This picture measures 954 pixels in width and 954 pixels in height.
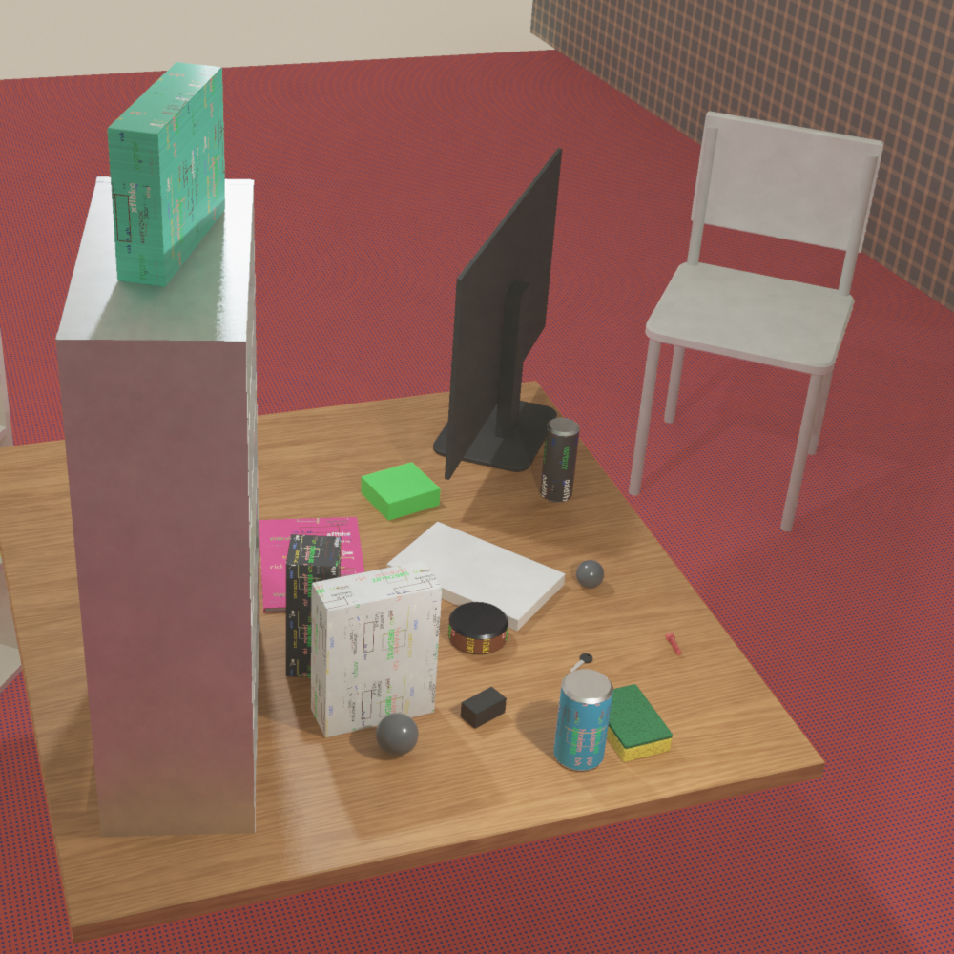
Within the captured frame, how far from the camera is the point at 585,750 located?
6.709ft

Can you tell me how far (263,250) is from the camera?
4.992 meters

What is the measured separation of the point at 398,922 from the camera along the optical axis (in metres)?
2.773

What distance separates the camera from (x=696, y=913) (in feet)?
9.291

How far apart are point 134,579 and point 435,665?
513 mm

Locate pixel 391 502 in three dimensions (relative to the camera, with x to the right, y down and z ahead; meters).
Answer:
(-0.134, 0.040, 2.503)

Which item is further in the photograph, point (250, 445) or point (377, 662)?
point (377, 662)

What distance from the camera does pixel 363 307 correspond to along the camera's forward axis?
4.709m

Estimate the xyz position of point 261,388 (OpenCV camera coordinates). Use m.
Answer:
(-0.575, -0.236, 4.276)

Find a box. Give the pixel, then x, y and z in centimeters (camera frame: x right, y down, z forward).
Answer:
[483,572], at (0.9, 14.3, 238.2)

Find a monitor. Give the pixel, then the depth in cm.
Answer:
[502,336], 263.0 cm

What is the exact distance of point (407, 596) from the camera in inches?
79.46

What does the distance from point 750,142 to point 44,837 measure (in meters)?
2.236

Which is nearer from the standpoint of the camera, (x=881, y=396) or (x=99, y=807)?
(x=99, y=807)

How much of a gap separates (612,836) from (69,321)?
174.3 cm

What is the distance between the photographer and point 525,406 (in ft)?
9.261

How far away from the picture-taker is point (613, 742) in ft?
6.900

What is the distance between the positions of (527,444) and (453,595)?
45.7cm
